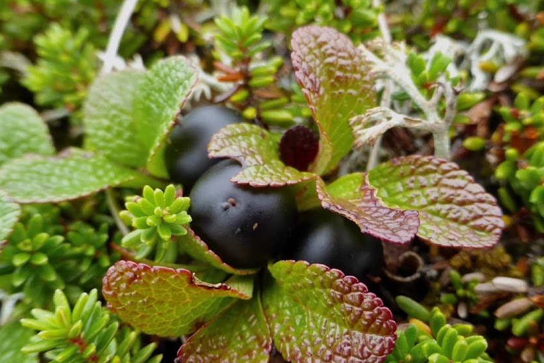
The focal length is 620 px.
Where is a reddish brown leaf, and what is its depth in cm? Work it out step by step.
Location: (440, 201)
Edges: (377, 167), (500, 234)
Apparent size = √((500 − 377)² + (234 − 167)²) = 140 px
Physical size ≈ 1.4 cm
Depth = focal length × physical size ÷ apparent size = 620 × 1.4 ÷ 140 = 6.2 cm
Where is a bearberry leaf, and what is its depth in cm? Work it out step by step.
Location: (164, 298)
Edges: (103, 290), (247, 298)
Apparent size = √((247 − 103)² + (298 − 290)²) = 144 px
Physical size ≈ 1.3 cm
Depth = focal length × physical size ÷ apparent size = 620 × 1.3 ÷ 144 = 5.6 cm
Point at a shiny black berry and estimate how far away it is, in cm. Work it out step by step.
Location: (240, 216)
Edges: (193, 186), (284, 245)
Apparent size = √((284 − 193)² + (245 − 186)²) = 108 px
Physical size ≈ 1.0 cm
Depth = focal length × physical size ÷ apparent size = 620 × 1.0 ÷ 108 = 5.7 cm
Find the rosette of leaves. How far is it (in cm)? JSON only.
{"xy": [290, 281], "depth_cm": 5.8}
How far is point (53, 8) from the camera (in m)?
0.089
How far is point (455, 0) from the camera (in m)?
0.083
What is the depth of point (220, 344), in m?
0.061
